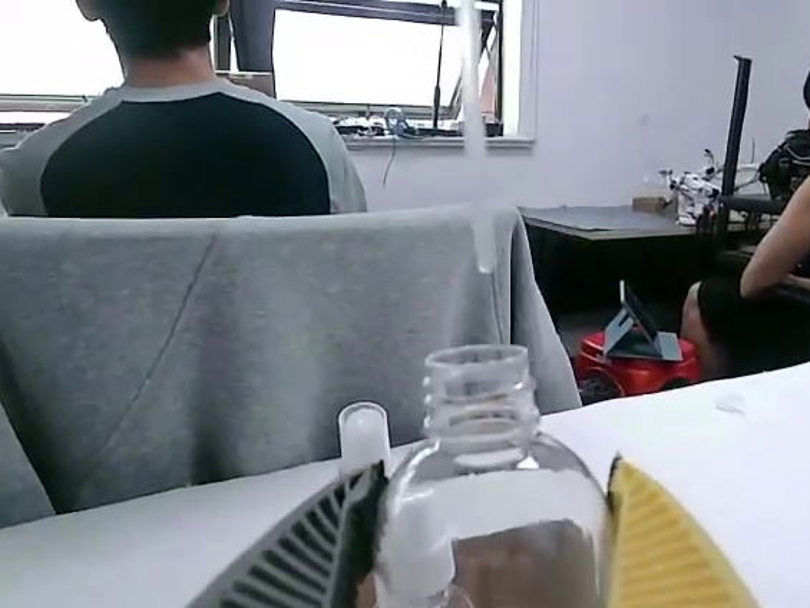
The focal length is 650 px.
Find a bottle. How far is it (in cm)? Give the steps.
Location: (495, 512)
Opposite edges: (382, 516), (608, 516)
Apparent size = 608 - 382 = 226 px
Physical size: about 3.9 cm
Depth = focal length * physical size / apparent size = 650 * 3.9 / 226 = 11.2 cm
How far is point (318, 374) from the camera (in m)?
0.506
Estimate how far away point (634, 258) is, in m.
1.988
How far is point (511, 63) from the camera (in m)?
2.334
